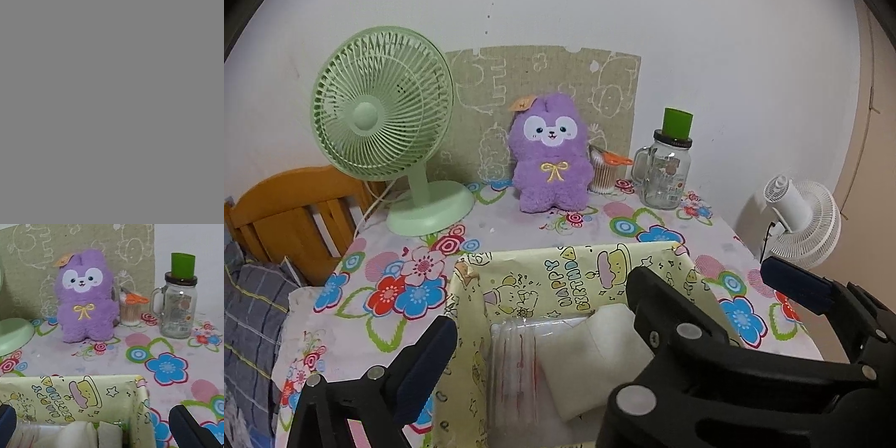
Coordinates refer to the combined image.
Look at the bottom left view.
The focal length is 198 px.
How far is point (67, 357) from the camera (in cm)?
40.5
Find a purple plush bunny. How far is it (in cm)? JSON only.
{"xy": [86, 299], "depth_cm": 40.5}
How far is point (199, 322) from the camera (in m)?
0.47
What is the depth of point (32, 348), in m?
0.45
